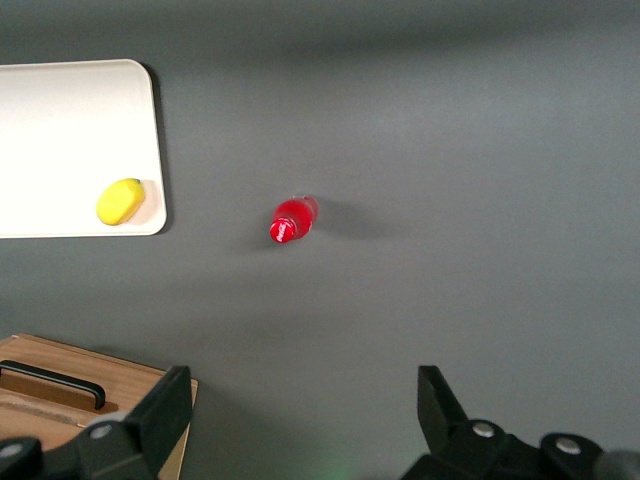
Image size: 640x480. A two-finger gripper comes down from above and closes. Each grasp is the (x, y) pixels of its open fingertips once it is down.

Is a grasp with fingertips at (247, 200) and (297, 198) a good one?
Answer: No

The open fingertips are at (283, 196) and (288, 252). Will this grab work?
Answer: Yes

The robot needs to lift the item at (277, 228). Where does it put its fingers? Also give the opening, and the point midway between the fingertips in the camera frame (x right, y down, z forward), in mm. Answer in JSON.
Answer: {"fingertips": [[263, 207], [312, 238]], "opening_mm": 69, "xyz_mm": [-43, -21, 458]}

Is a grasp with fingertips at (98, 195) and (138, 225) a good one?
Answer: Yes

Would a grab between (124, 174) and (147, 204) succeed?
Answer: Yes

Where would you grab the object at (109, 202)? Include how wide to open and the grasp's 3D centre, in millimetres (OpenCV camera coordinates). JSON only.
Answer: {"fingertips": [[121, 227], [132, 173]], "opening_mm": 88, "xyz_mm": [-310, -62, 602]}

